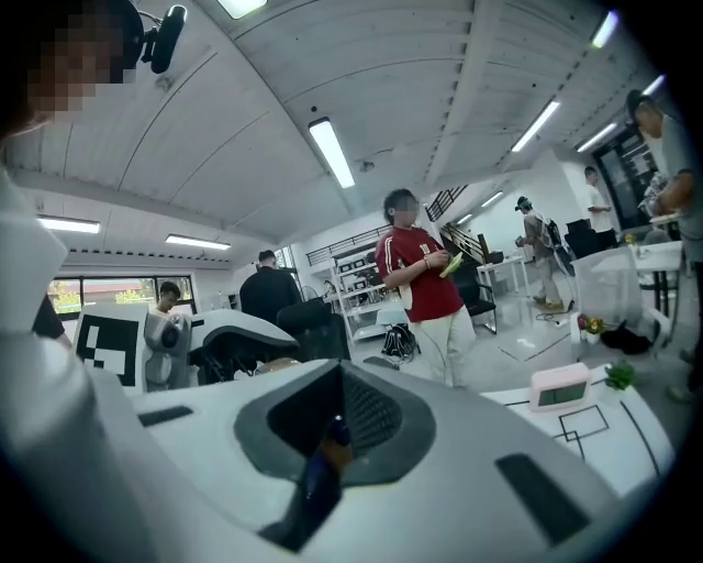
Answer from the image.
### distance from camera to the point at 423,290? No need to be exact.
about 99 cm

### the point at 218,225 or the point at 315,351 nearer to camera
the point at 315,351

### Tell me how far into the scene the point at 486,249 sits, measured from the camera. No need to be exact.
about 391 cm

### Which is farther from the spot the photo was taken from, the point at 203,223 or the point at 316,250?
the point at 316,250

